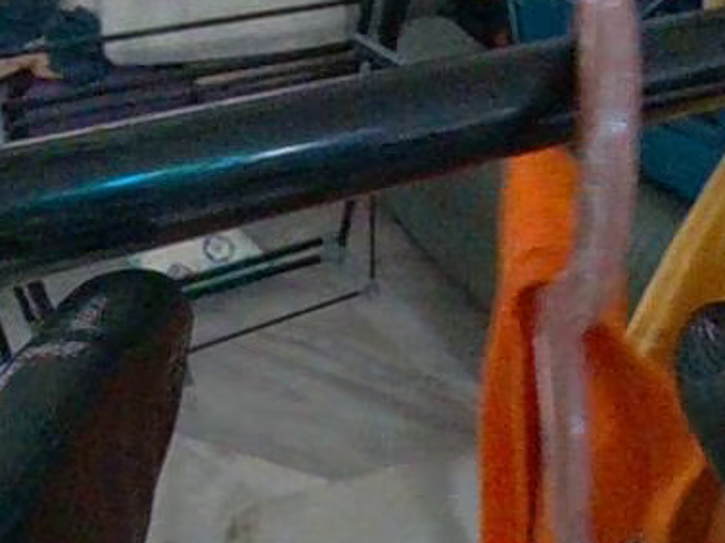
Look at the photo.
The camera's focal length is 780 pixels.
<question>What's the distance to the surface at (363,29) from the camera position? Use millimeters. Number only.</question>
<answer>1039</answer>
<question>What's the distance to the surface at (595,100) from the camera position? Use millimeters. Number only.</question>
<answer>110</answer>
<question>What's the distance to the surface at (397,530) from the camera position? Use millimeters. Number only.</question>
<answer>975</answer>
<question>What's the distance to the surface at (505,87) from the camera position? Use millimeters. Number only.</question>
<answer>117</answer>
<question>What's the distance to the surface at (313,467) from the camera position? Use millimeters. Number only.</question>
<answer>1052</answer>
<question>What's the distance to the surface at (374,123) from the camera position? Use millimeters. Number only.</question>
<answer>113</answer>
